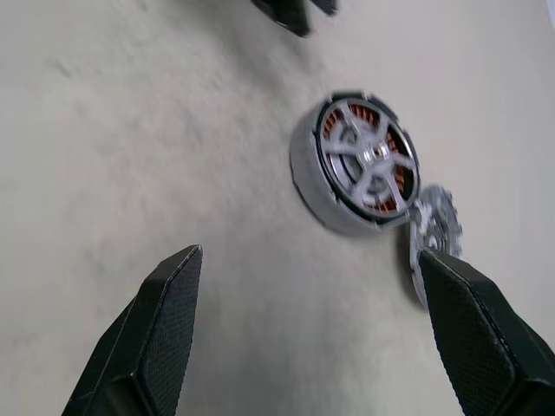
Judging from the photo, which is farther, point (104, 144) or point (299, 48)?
point (299, 48)

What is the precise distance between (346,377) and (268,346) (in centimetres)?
5.1

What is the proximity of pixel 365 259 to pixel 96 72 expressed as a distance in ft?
0.581

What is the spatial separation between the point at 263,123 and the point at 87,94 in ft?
0.304

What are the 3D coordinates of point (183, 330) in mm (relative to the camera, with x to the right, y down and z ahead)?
(-23, 31, 86)

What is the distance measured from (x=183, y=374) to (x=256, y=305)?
0.259 feet

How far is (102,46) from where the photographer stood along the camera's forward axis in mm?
159

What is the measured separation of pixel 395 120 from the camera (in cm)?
23.2

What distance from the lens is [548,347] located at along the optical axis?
0.064m

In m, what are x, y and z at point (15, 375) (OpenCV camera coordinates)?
(-0.083, 0.054, 0.108)

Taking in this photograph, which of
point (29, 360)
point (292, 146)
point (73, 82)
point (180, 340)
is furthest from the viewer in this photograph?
point (292, 146)

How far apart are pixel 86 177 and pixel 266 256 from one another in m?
0.090

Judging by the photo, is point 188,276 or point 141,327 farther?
point 188,276

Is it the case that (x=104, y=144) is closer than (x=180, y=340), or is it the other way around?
(x=180, y=340)

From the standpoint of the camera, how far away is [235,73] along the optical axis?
0.655 ft

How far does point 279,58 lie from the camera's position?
22.5 centimetres

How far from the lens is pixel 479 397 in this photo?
7.1 cm

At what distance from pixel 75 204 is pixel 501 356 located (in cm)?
14.5

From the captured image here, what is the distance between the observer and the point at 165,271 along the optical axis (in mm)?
84

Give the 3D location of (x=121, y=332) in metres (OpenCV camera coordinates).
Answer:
(-0.030, 0.025, 0.067)

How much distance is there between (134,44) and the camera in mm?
169

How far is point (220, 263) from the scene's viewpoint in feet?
0.522

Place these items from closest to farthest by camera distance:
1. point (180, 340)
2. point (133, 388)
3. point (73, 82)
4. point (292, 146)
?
point (133, 388), point (180, 340), point (73, 82), point (292, 146)
